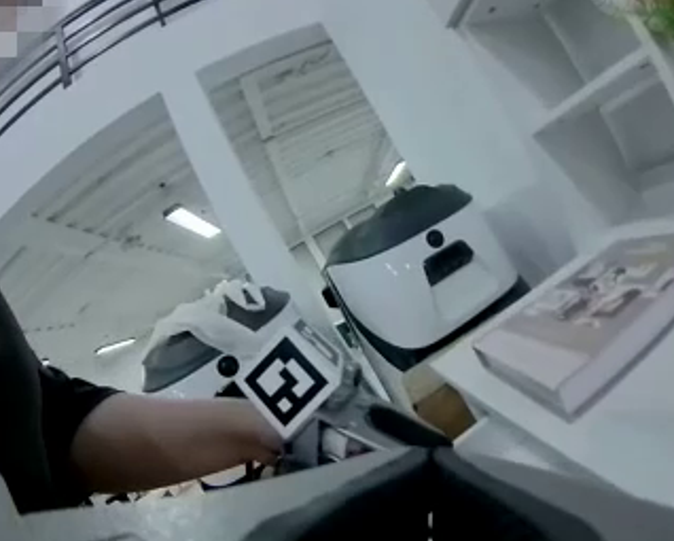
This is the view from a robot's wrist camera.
The book at (624, 295) closer than the surface at (439, 177)?
(1) Yes
(2) No
1
How far is the surface at (403, 253) from me, looking through this camera?
(1) 1484 millimeters
(2) 2458 millimeters
(3) 4070 millimeters
(4) 896 millimeters
4
Which of the surface at (397, 295) and the surface at (594, 378) is the camera farther from?
(1) the surface at (594, 378)
(2) the surface at (397, 295)
2
